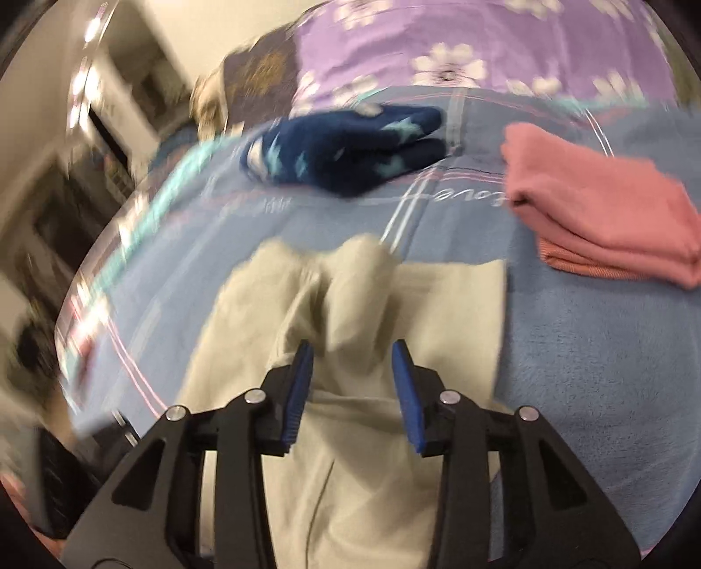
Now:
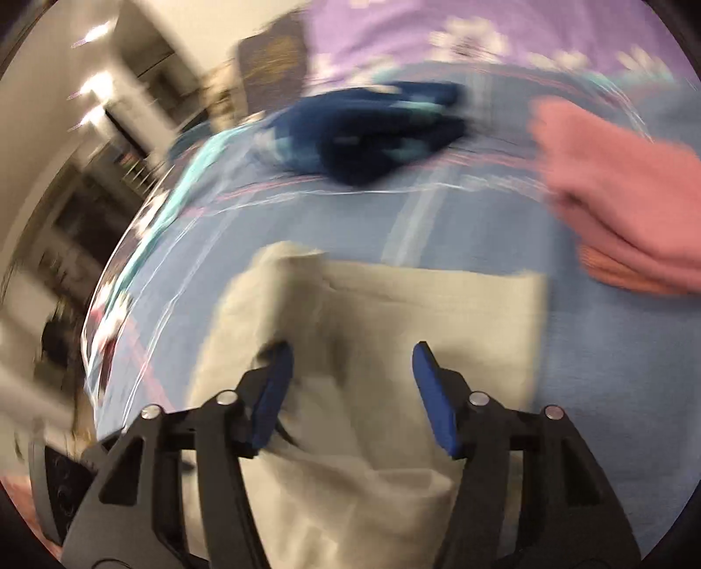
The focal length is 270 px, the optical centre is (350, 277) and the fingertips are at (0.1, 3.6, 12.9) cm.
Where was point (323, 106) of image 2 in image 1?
[312, 124]
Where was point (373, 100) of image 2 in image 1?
[359, 120]
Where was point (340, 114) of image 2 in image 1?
[328, 131]
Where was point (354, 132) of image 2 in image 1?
[341, 149]
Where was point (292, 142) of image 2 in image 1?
[282, 156]
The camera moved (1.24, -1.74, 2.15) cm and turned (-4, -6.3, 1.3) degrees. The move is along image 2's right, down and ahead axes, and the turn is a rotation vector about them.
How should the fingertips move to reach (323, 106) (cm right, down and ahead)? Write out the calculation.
In image 1: (312, 124)
Lens distortion: too large to triangulate
Depth ≈ 22.7 cm
Right of the camera ≈ -2.7 cm
Down from the camera ≈ -16.9 cm
From the fingertips = (right, down, depth) - fingertips = (-2.7, -16.9, 22.7) - (0.1, 3.6, 12.9) = (-2.8, -20.5, 9.8) cm
Is that point where the fingertips would close? no
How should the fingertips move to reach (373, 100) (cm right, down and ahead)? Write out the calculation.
In image 1: (359, 120)
Lens distortion: too large to triangulate
Depth ≈ 24.3 cm
Right of the camera ≈ 2.4 cm
Down from the camera ≈ -18.9 cm
From the fingertips = (right, down, depth) - fingertips = (2.4, -18.9, 24.3) - (0.1, 3.6, 12.9) = (2.3, -22.5, 11.4) cm
Is that point where the fingertips would close? no
